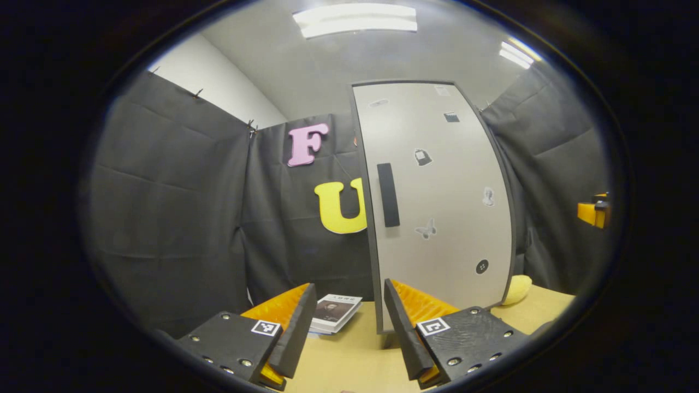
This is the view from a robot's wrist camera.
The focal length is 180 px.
- In this picture, how far from the camera is point (465, 232) (cm)?
- That's 32.7 cm.
- Tell me if point (475, 97) is nearer to the camera than 100 cm.
- no
- Between point (449, 161) and point (242, 100), which is further from where the shot was taken?
- Point (242, 100), by depth.
- If I'm looking through this camera, how far away is point (356, 299) (cm)?
- Looks like 62.4 cm.
- Report the depth value at point (303, 240). Answer in cm.
- About 93.2 cm from the camera.
- Where along the depth axis is point (441, 275), counting from the camera (cm)?
- About 32.4 cm from the camera.
